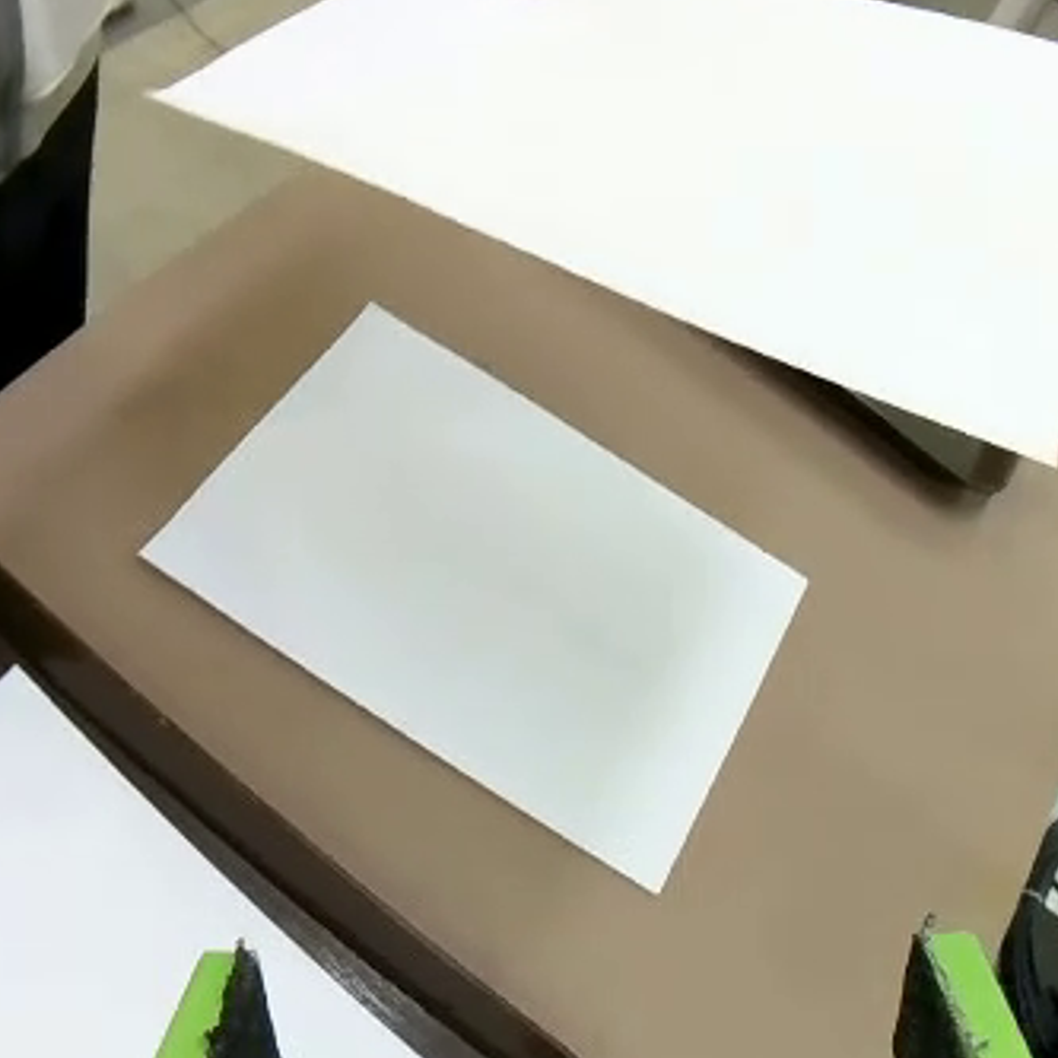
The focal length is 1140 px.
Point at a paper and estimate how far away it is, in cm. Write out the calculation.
Pixel: (529, 605)
Endpoints: (251, 431), (733, 738)
Size in the image = √((733 − 251)² + (738 − 431)²) = 571 px
Physical size ≈ 29.9 cm
Distance from the camera = focal length × physical size ÷ size in the image = 1140 × 29.9 ÷ 571 = 59.7 cm
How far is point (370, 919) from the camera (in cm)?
47.4
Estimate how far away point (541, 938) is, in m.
0.513
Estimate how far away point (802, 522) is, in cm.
67.1
